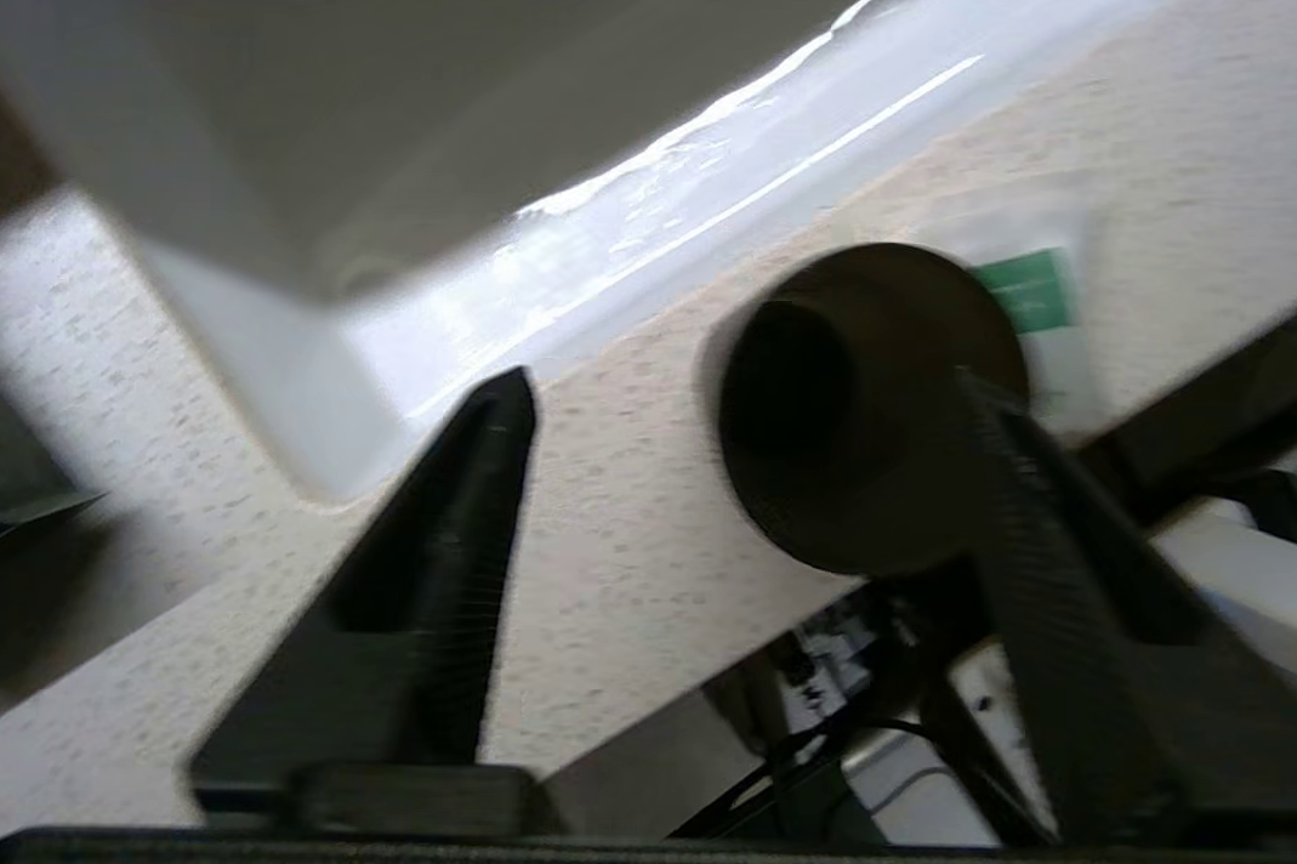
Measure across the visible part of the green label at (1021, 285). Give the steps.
Actual size: about 2.7 cm
Opposite edges: (1014, 257), (1033, 331)
Size in pixels = sqrt((1033 - 1014)^2 + (331 - 257)^2) = 76 px
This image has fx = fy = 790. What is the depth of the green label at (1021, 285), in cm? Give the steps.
Distance = focal length * actual size / size in pixels = 790 * 2.7 / 76 = 28.1 cm
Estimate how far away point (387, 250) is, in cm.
39.3
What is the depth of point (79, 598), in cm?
27.7
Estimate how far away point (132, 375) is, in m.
0.27
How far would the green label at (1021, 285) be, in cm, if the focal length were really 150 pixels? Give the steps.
Distance = focal length * actual size / size in pixels = 150 * 2.7 / 76 = 5.3 cm
